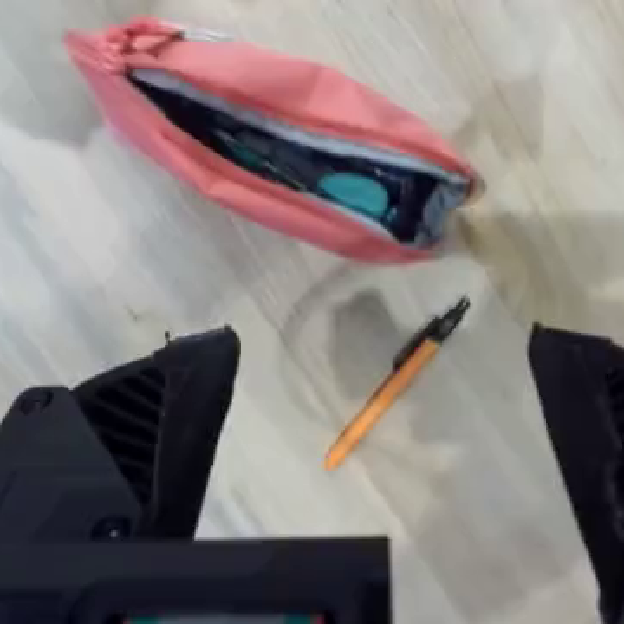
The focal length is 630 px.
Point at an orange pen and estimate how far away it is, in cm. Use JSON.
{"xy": [425, 344], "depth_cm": 39.9}
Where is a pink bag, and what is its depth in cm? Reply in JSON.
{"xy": [281, 137], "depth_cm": 32.8}
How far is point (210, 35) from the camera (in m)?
0.383
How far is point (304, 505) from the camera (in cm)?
43.2
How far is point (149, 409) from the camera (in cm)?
14.8
